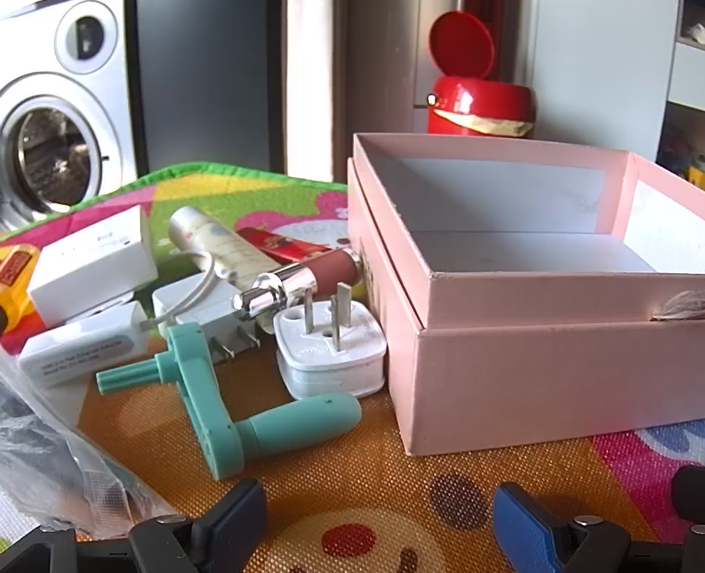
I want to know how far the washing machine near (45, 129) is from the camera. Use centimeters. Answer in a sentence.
Measured from the camera, the washing machine near (45, 129) is 131.7 cm away.

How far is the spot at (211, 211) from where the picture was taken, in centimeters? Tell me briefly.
The depth of the spot at (211, 211) is 38.2 cm.

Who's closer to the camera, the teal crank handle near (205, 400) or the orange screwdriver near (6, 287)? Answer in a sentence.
Of the two, the teal crank handle near (205, 400) and the orange screwdriver near (6, 287), the one nearest the camera is the teal crank handle.

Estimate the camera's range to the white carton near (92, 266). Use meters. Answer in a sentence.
The white carton near (92, 266) has a depth from the camera of 0.246 m.

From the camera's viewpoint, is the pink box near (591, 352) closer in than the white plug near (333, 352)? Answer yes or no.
yes

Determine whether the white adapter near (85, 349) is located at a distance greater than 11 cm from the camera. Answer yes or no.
yes

